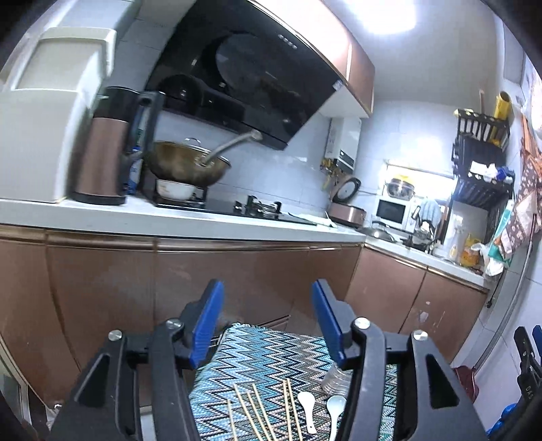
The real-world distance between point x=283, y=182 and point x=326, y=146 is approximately fifty-six centimetres.
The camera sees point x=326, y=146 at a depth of one hundred sixty centimetres.
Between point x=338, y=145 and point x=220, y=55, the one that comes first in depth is point x=220, y=55.
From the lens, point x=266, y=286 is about seventy centimetres away.
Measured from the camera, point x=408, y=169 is one hundred fifty-three centimetres away.
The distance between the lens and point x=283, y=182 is one hundred forty-two centimetres.
